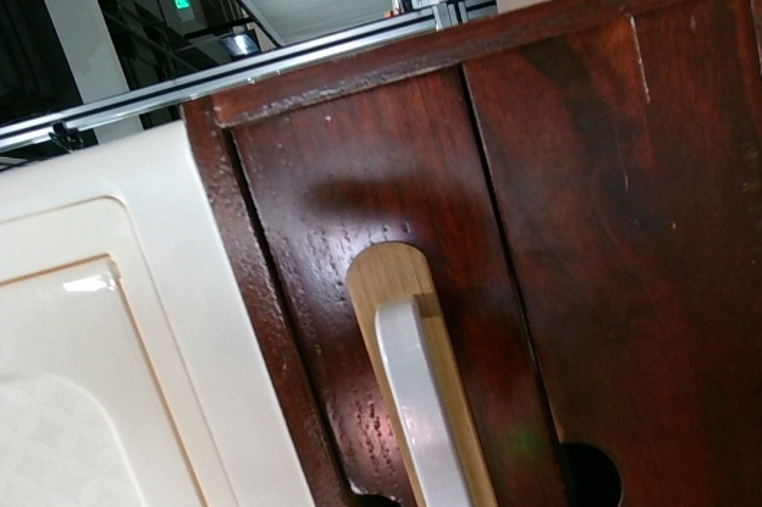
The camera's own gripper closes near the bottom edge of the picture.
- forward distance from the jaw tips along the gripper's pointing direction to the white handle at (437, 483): 0.6 inches.
